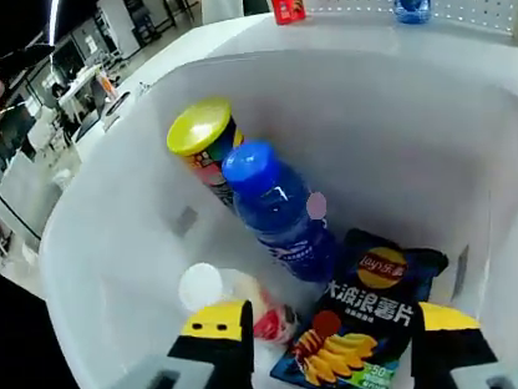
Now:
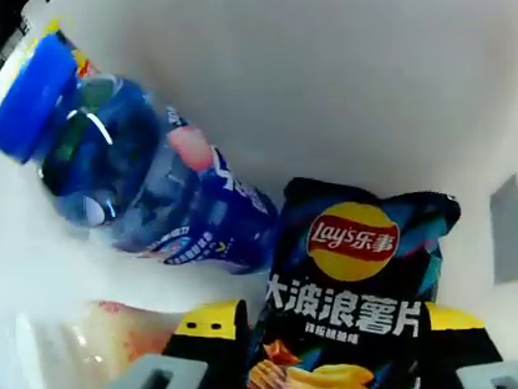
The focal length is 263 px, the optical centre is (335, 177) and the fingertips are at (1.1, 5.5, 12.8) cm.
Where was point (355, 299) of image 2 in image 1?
[376, 298]
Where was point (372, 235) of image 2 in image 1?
[393, 266]
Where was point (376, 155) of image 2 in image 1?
[403, 223]
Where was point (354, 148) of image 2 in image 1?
[391, 218]
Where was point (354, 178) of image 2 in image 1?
[389, 235]
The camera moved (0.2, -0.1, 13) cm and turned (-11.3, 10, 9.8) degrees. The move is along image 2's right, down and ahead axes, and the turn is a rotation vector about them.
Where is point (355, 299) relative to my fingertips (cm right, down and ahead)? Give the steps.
Match in image 1: (376, 298)
Lens distortion: too large to triangulate
Depth ≈ 13.3 cm
Right of the camera ≈ 1.1 cm
Down from the camera ≈ 6.7 cm
Offset = (right, down, depth) - fingertips = (1.1, 6.7, 13.3) - (1.1, 5.5, 12.8) = (0.0, 1.2, 0.5) cm
Is that point where the fingertips would close? maybe
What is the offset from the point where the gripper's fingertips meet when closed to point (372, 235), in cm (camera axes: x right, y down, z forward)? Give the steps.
Match in image 1: (393, 266)
Lens distortion: too large to triangulate
Depth ≈ 15.0 cm
Right of the camera = (x - centre x) * depth / focal length = (372 - 335) * 15.0 / 263 = 2.1 cm
Down from the camera = (y - centre y) * depth / focal length = (235 - 177) * 15.0 / 263 = 3.3 cm
Offset = (right, down, depth) - fingertips = (2.1, 3.3, 15.0) - (1.1, 5.5, 12.8) = (1.0, -2.2, 2.2) cm
Is that point where the fingertips would close? no
